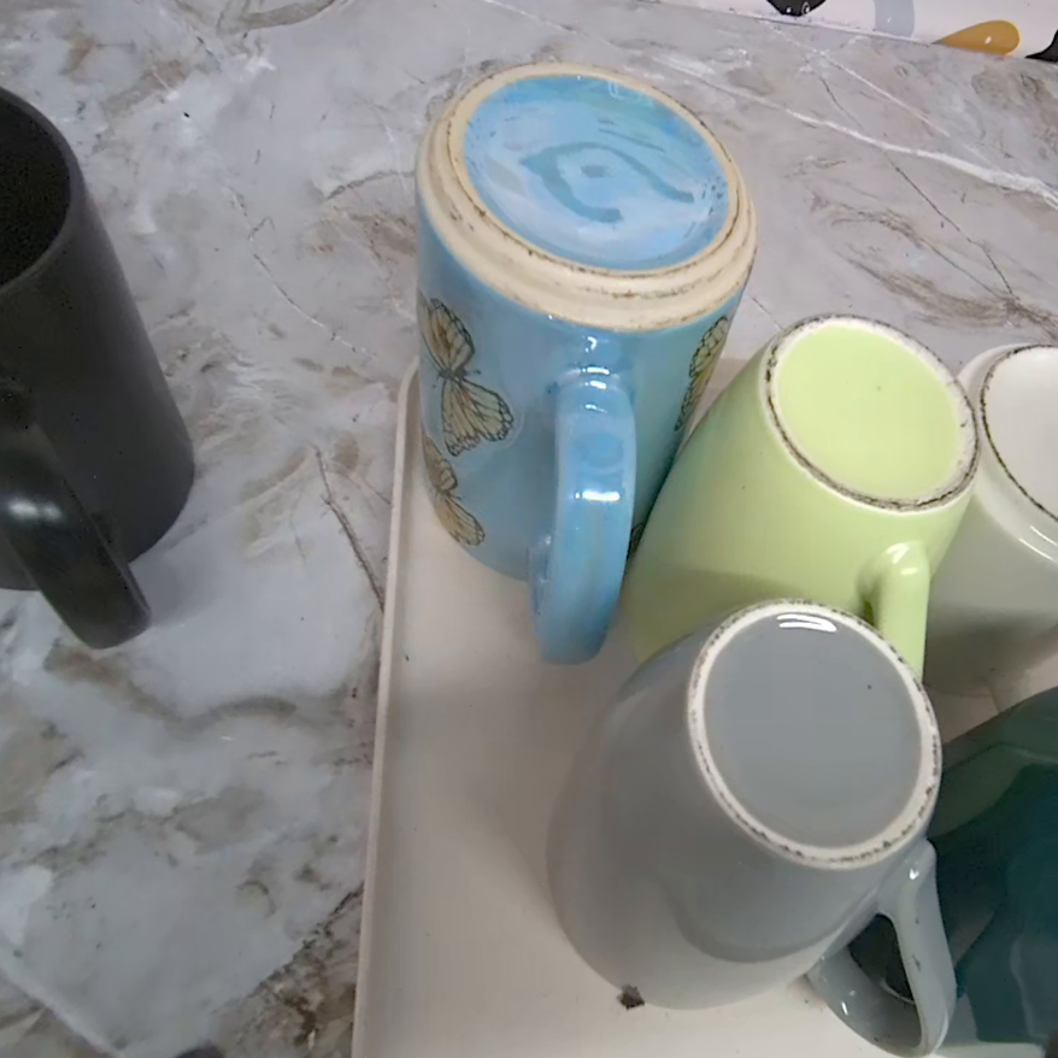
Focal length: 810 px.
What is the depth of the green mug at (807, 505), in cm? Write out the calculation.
Actual span: about 6.9 cm
Edge pixels: (674, 467), (947, 545)
Apparent span = sqrt((947 - 674)^2 + (545 - 467)^2) = 284 px
Depth = focal length * actual span / apparent span = 810 * 6.9 / 284 = 19.7 cm
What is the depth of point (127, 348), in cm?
21.1
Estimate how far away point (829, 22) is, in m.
0.500
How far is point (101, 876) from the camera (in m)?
0.211
